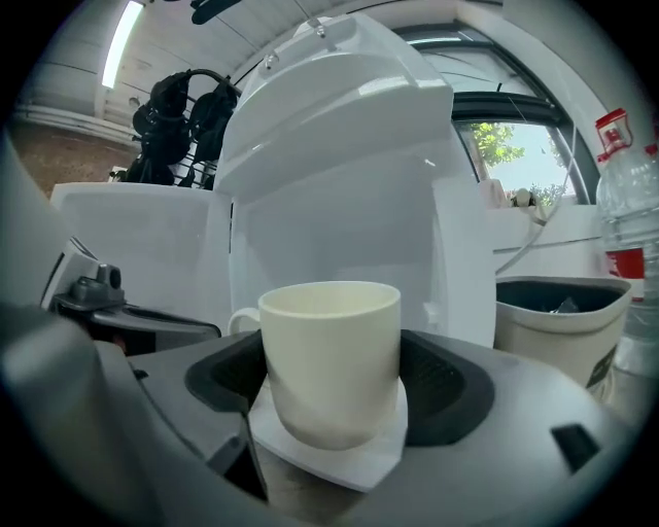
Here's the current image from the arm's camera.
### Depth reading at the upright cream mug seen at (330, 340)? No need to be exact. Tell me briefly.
It's about 0.05 metres away.

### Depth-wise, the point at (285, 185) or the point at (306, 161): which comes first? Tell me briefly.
The point at (306, 161).

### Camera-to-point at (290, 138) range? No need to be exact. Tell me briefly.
Looks like 0.12 metres.

